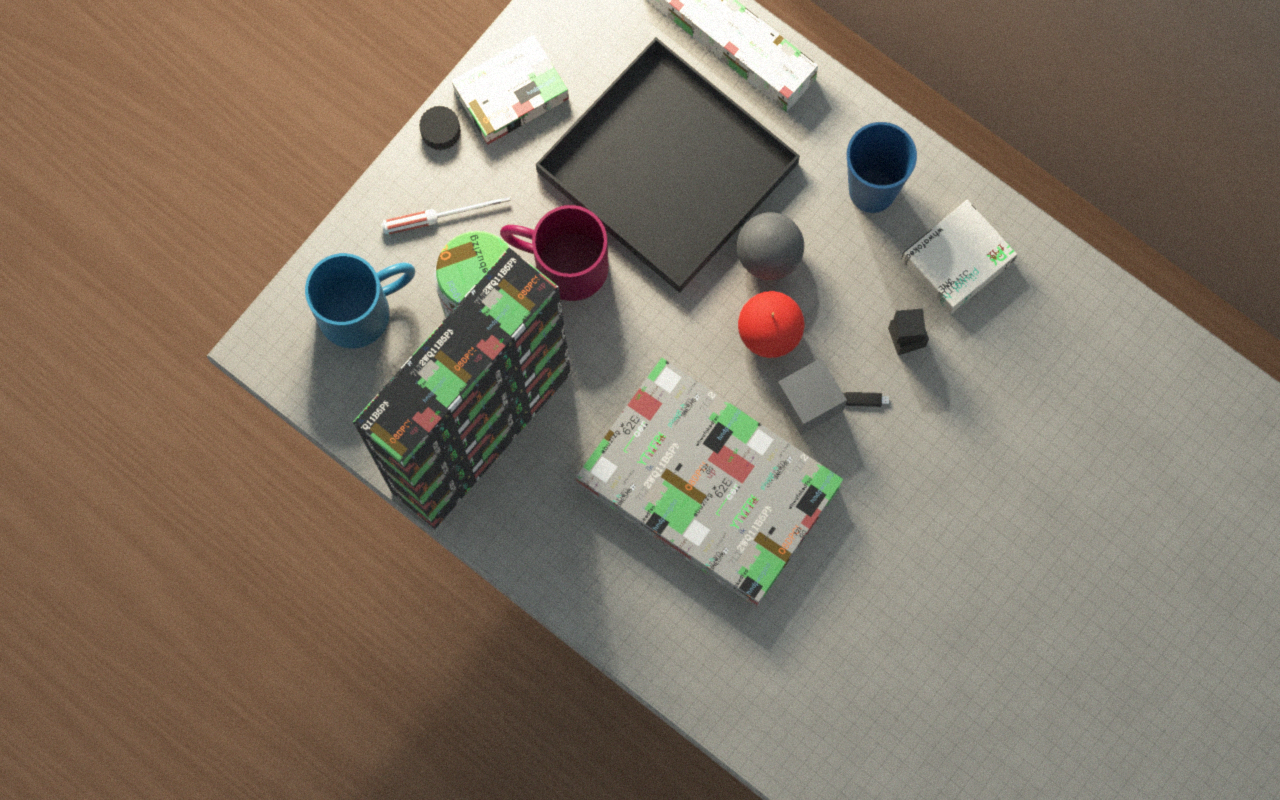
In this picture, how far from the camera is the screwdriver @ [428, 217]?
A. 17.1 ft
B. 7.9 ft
B
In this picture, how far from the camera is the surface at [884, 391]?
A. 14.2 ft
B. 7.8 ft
B
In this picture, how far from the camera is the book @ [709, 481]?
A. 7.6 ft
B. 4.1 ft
A
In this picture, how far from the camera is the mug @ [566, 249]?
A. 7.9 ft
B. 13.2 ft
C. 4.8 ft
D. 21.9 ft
A
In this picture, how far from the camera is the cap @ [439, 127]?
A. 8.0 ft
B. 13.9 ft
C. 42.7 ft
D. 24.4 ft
A
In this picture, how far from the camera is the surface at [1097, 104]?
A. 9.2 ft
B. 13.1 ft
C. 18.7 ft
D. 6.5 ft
A
